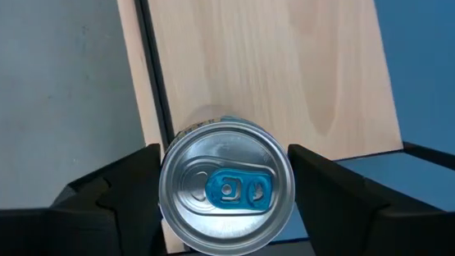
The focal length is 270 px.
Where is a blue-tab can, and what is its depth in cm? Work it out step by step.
Location: (226, 190)
Opposite edges: (160, 185), (293, 185)
Size in pixels = 293 − 160 = 133 px
Physical size ≈ 5.0 cm
Distance from the camera = focal length × physical size ÷ size in pixels = 270 × 5.0 ÷ 133 = 10.2 cm
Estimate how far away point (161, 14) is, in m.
0.262
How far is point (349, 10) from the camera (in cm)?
23.1
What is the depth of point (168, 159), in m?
0.100
